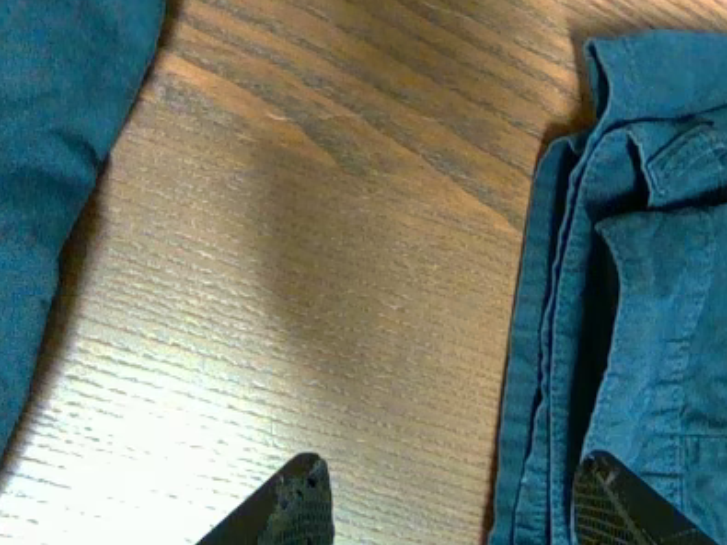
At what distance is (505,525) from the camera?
0.219 m

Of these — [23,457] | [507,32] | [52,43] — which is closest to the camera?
[52,43]

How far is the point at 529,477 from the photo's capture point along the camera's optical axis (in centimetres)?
21.6

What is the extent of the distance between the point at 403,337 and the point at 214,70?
11.0 cm

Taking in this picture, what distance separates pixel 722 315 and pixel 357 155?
15.0cm

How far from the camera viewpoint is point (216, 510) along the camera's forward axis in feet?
0.678

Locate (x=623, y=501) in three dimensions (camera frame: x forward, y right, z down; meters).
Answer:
(0.070, 0.032, 0.028)

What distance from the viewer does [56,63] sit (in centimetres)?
17.8

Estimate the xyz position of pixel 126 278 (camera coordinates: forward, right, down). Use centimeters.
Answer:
(20.2, -7.4, 0.2)

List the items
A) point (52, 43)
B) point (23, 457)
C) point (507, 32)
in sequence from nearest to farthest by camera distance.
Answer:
point (52, 43) → point (23, 457) → point (507, 32)

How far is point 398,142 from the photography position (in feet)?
0.703

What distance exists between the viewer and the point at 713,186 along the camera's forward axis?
0.715ft

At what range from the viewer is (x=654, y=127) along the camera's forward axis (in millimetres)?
212

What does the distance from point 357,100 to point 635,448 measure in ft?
0.526

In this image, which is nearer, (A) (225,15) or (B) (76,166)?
(B) (76,166)

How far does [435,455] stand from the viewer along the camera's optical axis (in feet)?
0.715

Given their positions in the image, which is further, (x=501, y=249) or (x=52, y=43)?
(x=501, y=249)

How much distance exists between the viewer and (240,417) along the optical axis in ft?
0.681

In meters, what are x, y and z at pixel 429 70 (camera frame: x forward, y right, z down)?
(0.216, 0.025, -0.073)

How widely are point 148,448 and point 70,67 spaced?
0.117 meters

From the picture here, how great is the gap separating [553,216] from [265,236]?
0.106 metres

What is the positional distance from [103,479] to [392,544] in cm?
9.8
